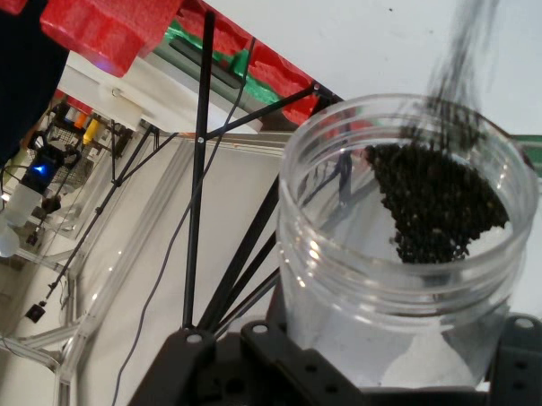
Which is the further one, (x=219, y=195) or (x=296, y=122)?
(x=219, y=195)

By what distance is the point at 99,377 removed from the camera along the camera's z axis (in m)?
2.381

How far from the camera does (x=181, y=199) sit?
8.564 ft

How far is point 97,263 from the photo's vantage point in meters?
3.452

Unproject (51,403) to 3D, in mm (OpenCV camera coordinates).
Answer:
(-1069, 982, 2657)

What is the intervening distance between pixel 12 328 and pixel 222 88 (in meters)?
3.679

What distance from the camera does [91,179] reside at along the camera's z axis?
4556mm

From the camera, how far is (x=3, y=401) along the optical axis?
11.588 feet

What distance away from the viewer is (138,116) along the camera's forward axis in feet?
7.047

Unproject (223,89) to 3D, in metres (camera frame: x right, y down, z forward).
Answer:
(-0.103, -0.249, 1.188)

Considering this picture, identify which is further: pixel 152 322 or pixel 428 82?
pixel 152 322

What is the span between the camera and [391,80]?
570mm

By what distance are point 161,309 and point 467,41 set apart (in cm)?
180.9

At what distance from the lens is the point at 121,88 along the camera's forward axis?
1.832 meters

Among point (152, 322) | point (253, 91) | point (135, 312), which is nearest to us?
point (253, 91)

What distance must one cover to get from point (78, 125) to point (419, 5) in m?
4.005

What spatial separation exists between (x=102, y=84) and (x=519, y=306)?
5.638 ft

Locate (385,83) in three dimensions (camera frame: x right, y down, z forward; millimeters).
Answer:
(124, -129, 591)

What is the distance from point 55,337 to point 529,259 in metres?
2.878

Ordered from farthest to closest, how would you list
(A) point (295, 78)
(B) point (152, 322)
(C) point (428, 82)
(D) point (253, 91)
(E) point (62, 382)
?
(E) point (62, 382) → (B) point (152, 322) → (D) point (253, 91) → (A) point (295, 78) → (C) point (428, 82)

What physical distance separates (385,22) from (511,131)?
18.2cm

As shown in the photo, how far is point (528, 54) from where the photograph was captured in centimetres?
39.6

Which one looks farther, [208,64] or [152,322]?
[152,322]
